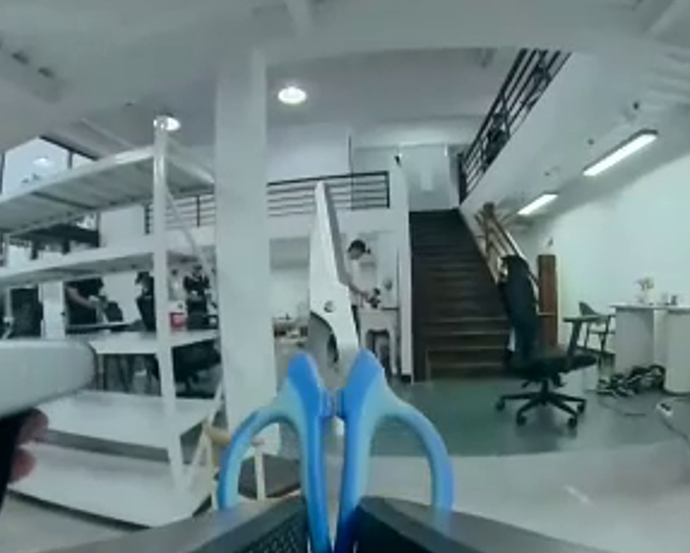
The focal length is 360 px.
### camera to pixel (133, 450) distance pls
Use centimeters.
197 centimeters

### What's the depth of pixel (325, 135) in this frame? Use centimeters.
644 centimeters

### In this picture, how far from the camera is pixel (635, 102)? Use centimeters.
249 centimeters

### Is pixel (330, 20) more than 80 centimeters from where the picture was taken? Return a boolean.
true

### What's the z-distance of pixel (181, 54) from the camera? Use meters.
1.86 meters

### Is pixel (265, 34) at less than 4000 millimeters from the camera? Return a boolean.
true

